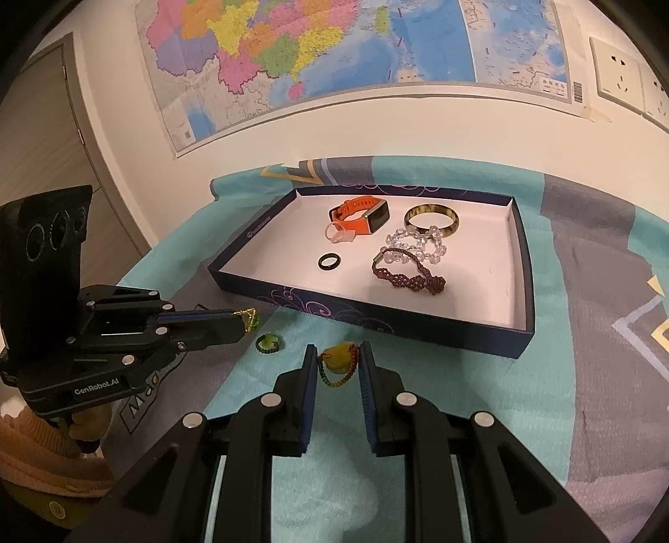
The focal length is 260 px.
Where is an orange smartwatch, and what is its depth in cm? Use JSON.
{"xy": [377, 214], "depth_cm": 26.8}
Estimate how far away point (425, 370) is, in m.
0.156
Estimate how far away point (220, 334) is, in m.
0.138
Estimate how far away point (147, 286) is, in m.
0.333
